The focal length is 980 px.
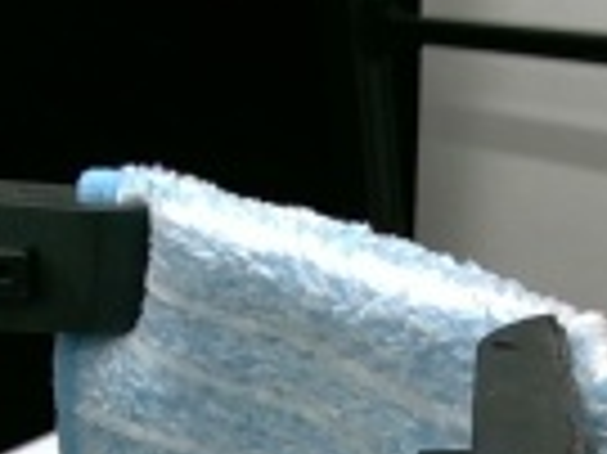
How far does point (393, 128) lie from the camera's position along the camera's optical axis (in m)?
1.69

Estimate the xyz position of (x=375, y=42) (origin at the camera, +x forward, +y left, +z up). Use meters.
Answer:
(1.633, -0.123, 0.297)

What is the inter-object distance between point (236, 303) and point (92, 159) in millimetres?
1471

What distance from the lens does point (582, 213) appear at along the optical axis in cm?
176.7

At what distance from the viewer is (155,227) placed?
186 mm

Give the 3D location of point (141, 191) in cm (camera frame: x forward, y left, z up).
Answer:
(19.2, 2.9, 0.6)

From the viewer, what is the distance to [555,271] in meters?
1.85

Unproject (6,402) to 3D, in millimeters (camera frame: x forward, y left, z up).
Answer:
(1670, 462, -285)

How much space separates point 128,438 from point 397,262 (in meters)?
0.07

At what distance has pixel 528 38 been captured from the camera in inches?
54.19

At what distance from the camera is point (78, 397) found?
19.1 cm

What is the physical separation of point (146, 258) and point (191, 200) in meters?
0.01

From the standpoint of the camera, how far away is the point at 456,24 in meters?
1.50

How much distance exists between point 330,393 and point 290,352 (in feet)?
0.04

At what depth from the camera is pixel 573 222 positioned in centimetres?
178.7

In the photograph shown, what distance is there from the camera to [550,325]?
115 millimetres
